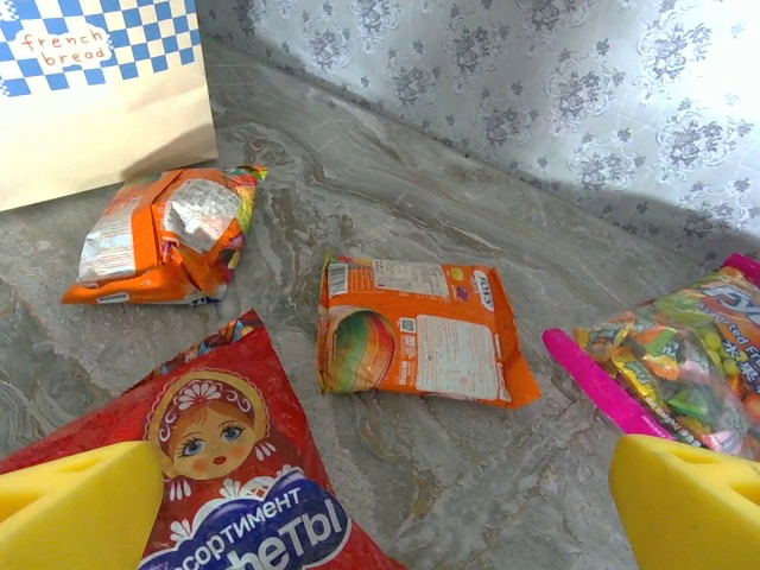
Tell me how wide the orange packet near (416, 344) is. Measure in centimetres.
Answer:
~15.6 cm
whats closer to the camera the candy packet near (677, 368) or the red packet near (238, 475)
Answer:
The red packet
